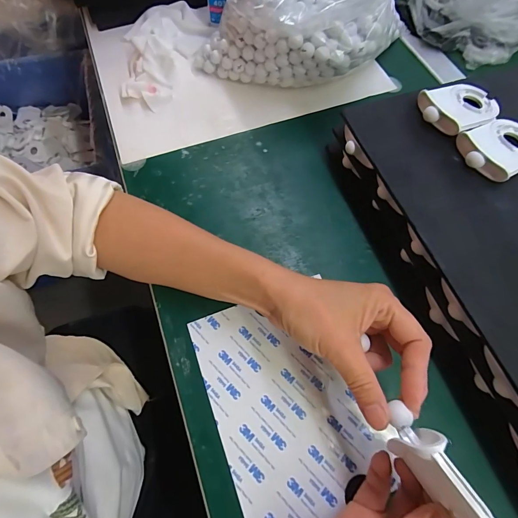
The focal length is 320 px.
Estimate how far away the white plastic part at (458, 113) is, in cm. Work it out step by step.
Opposite edges: (418, 108), (499, 109)
True size ≈ 8.5 cm
Size in pixels = √((499 − 418)² + (109 − 108)²) = 81 px
Distance = focal length × true size / size in pixels = 320 × 8.5 / 81 = 33.6 cm
